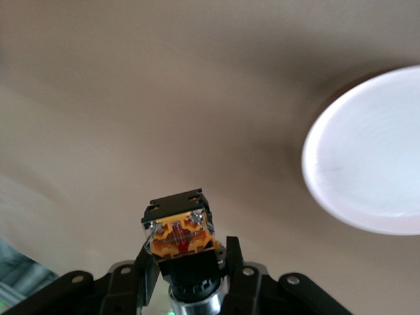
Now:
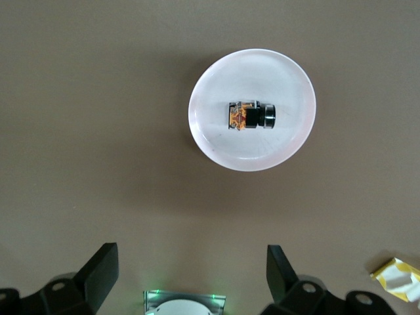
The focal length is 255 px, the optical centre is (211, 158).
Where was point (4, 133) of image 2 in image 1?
[89, 89]
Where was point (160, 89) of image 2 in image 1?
[280, 89]
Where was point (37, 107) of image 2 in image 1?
[128, 71]
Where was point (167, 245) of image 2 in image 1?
hidden
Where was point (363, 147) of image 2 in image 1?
out of view
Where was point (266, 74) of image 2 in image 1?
out of view
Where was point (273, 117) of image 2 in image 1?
out of view
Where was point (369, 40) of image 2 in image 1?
out of view
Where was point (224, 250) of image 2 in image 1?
hidden
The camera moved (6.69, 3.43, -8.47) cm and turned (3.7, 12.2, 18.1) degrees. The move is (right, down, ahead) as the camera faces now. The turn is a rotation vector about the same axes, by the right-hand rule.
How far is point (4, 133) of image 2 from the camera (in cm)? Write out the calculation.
Match in image 1: (89, 89)
Lens distortion: small
Without the rotation = (89, 89) rotated by (-3.7, -12.2, -18.1) degrees = (0, 153)
Shift in y = 153 - 133 = 20 px
Pixels from centre = 153 - 158 = -5 px
Depth = (focal length · move down - pixels from centre · move ahead) / shift = (255 · 3.43 - (-5) · (-8.47)) / 20 = (874.65 - 42.35) / 20 = 832.3 / 20 = 41.6 cm
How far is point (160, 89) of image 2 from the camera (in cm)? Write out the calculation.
Match in image 1: (280, 89)
Lens distortion: small
Without the rotation = (280, 89) rotated by (-3.7, -12.2, -18.1) degrees = (203, 99)
Shift in x = 203 - 160 = 43 px
Pixels from centre = 203 - 211 = -8 px
Depth = (focal length · move right - pixels from centre · move ahead) / shift = (255 · 6.69 - (-8) · (-8.47)) / 43 = (1705.95 - 67.76) / 43 = 1638.19 / 43 = 38.1 cm
